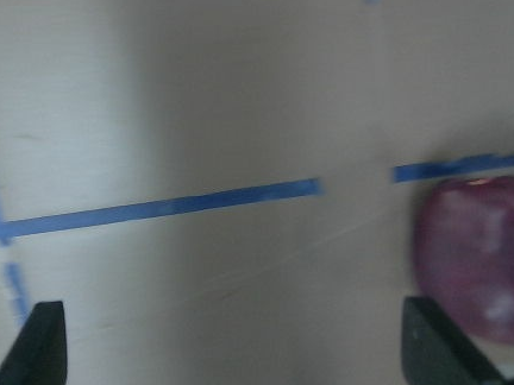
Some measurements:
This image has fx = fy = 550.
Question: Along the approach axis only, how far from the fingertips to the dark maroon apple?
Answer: 14.4 cm

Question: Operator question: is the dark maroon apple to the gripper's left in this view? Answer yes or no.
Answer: no

